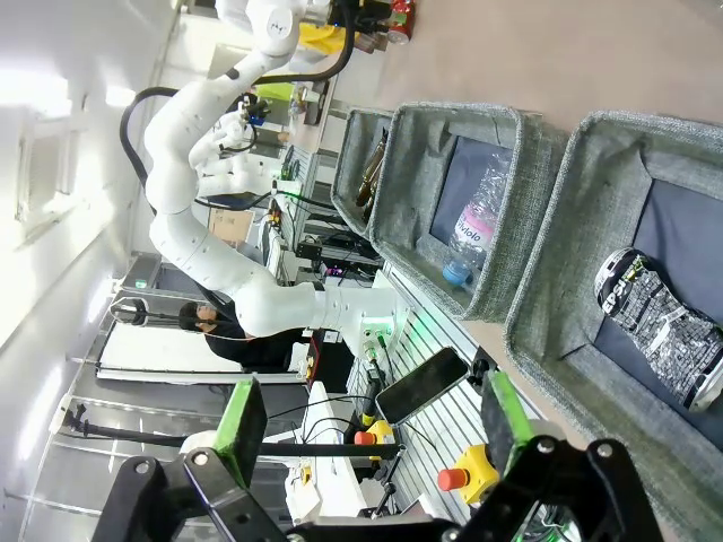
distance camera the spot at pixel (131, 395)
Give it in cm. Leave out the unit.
317.4
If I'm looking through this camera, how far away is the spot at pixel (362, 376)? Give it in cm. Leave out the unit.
109.5
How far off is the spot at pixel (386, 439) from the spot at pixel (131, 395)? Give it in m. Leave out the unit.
3.186
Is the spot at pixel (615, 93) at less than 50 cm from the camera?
yes
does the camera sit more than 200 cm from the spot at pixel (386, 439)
no
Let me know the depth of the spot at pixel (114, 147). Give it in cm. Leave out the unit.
351.5
